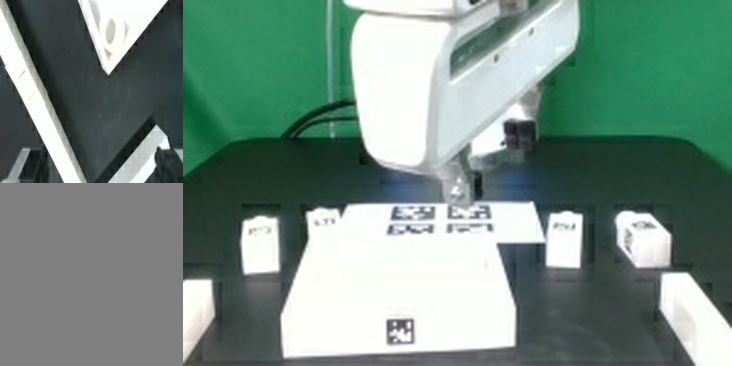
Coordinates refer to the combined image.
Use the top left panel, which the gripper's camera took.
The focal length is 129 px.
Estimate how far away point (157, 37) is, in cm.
22.9
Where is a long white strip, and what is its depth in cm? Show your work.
Location: (33, 90)
Edges: (23, 100), (45, 90)
Size in pixels = √((45 − 23)² + (100 − 90)²) = 24 px
Actual size ≈ 3.2 cm
Distance = focal length × actual size / size in pixels = 129 × 3.2 / 24 = 17.2 cm
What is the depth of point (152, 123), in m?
0.256
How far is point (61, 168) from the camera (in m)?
0.195
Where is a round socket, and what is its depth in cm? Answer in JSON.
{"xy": [110, 33], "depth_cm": 20.2}
